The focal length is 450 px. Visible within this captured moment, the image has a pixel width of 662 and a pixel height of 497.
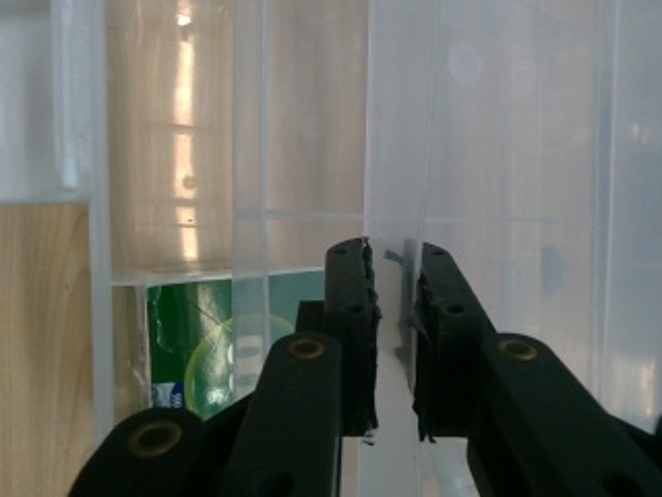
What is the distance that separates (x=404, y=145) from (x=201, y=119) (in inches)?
6.86

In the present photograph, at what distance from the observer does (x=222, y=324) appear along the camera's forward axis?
0.576 ft

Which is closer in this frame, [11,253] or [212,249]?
[11,253]

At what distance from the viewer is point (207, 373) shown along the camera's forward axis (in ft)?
0.568

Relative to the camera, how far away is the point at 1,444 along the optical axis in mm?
204

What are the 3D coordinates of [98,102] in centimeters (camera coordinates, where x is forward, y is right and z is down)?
(13.4, -6.9, -4.3)

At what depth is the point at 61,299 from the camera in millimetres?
215

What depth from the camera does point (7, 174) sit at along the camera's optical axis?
0.151 meters

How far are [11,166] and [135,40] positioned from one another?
10.9cm

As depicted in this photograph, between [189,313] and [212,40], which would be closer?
[189,313]

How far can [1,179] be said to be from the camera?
15.2 centimetres

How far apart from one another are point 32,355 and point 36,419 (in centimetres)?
3.0

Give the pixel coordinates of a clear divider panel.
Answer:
[394,156]

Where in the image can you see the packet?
(197, 342)

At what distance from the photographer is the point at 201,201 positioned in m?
0.247

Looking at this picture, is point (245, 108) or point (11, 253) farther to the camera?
point (245, 108)

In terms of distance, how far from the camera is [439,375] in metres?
0.077

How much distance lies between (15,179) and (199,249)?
0.342 ft

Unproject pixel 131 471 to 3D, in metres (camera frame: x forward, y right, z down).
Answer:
(0.053, -0.023, 0.026)
